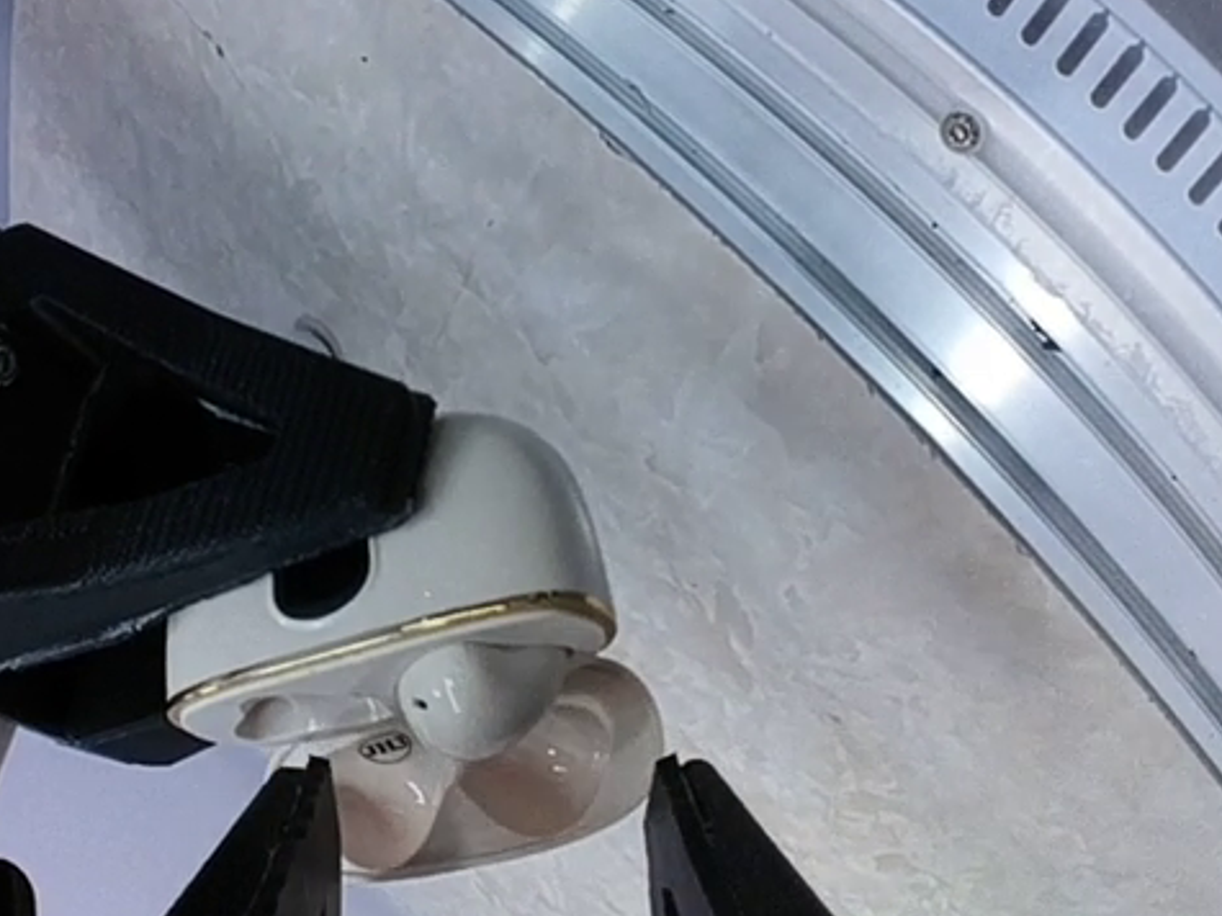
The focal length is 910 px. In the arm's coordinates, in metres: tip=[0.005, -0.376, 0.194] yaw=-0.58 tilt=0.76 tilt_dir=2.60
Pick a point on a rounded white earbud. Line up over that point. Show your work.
Rounded white earbud: at (466, 698)
Spot straight below the gripper: (554, 746)
Offset right in the image ≈ -0.004 m
Offset up in the image ≈ 0.015 m
Image right, in the arm's axes = (cos(yaw), sin(yaw)) = (cos(-0.58), sin(-0.58)) = (0.836, -0.548)
Image up, in the arm's axes = (-sin(yaw), cos(yaw)) = (0.548, 0.836)
Move = offset right × image right + offset up × image up = -0.004 × (0.836, -0.548) + 0.015 × (0.548, 0.836) = (0.005, 0.015) m
Target = tip + move = (0.005, -0.376) + (0.005, 0.015) = (0.010, -0.361) m
Length of the move = √(0.005² + 0.015²) = 0.016 m
Lined up to begin with (within 0.02 m)? 0.016 < 0.02, so yes
